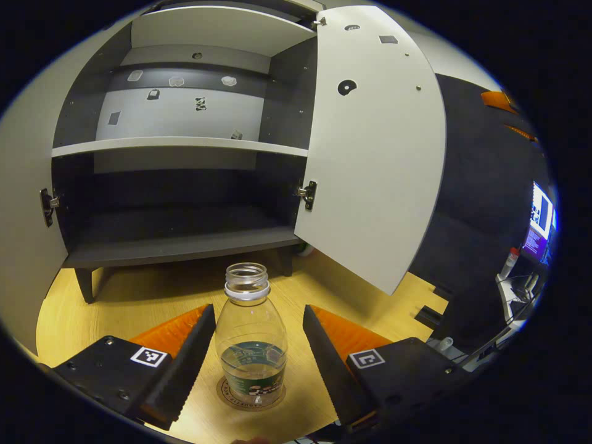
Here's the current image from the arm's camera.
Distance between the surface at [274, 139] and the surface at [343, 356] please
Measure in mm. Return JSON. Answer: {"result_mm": 523}
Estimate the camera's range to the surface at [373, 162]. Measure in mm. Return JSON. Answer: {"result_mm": 254}
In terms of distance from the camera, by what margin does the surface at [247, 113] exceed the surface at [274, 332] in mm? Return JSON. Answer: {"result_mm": 361}
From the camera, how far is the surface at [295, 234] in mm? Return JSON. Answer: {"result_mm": 396}
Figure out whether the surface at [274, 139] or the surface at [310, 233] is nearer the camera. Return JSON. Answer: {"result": "surface at [310, 233]"}
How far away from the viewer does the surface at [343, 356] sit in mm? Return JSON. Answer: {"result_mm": 76}
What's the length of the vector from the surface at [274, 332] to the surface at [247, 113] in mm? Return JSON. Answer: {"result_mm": 606}
